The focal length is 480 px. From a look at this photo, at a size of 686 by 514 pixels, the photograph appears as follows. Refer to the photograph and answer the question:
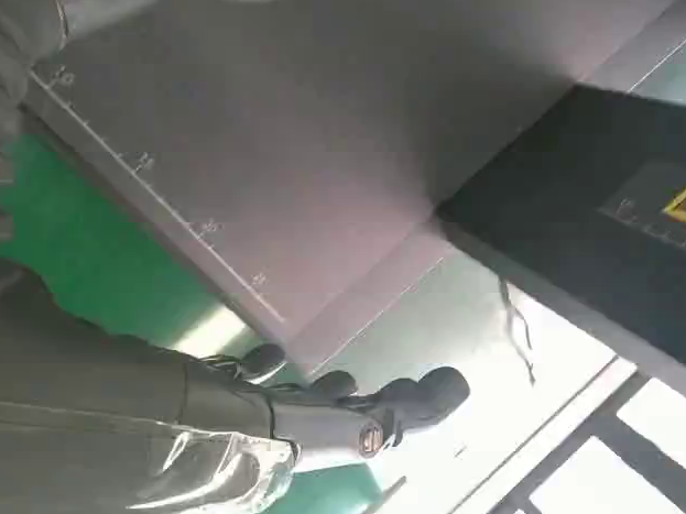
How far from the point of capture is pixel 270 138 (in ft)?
0.782

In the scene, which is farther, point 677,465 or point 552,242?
point 677,465

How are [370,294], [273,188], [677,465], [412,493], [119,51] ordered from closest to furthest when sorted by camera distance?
[119,51]
[273,188]
[370,294]
[412,493]
[677,465]

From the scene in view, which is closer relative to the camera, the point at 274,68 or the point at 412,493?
the point at 274,68

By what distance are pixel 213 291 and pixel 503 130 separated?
0.213 meters

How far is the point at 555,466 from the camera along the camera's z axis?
1916mm

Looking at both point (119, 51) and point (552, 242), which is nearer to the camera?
point (119, 51)

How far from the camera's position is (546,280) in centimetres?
25.0

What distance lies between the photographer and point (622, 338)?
22.1cm

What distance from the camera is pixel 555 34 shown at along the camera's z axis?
0.981 feet

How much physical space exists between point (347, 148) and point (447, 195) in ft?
0.298

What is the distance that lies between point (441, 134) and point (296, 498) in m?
0.354

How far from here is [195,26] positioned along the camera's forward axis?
0.197 m

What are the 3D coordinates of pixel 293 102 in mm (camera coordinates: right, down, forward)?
(-24, -76, 235)

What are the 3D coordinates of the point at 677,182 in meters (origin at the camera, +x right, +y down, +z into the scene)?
(0.173, -0.039, 0.245)

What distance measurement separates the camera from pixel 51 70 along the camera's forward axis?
182 millimetres

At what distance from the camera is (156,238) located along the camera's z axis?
9.32 inches

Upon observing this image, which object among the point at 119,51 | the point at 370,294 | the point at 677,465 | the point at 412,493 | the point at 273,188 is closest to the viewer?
the point at 119,51

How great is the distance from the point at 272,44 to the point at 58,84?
3.54 inches

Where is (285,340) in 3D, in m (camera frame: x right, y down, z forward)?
(-0.038, 0.055, 0.312)

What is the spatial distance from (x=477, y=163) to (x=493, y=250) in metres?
0.071

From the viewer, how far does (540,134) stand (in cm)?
31.4

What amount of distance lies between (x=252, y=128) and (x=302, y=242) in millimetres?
76
